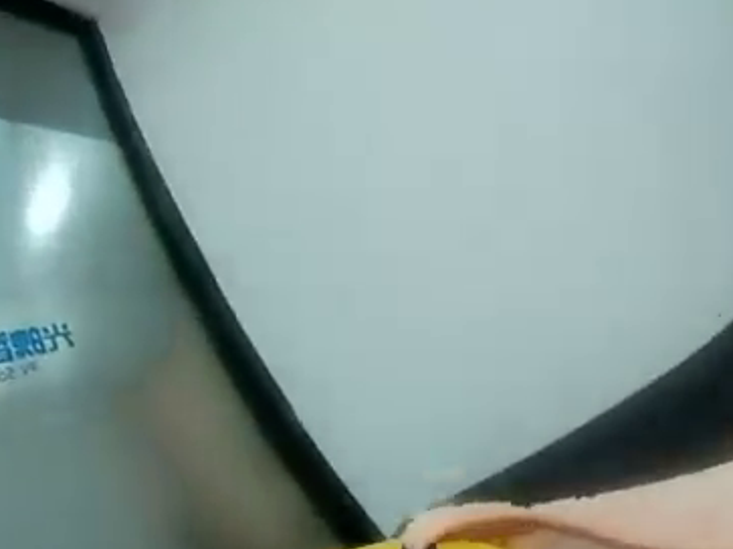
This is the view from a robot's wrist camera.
From the lens, the white wall at 519,128 is about 25.8 inches away.
Between the surface at 188,507 and the surface at 342,231, the more distant from the lens is the surface at 342,231.
The camera is separated from the surface at 168,118 by 32.2 inches.
The z-distance from the camera to the surface at 519,87 is 25.8 inches.
Looking through the camera, the surface at 291,471 is about 27.9 inches away.
Seen from the camera, the surface at 435,384 lies at a depth of 26.6 inches.
The surface at 394,247 appears at a camera distance of 27.5 inches.
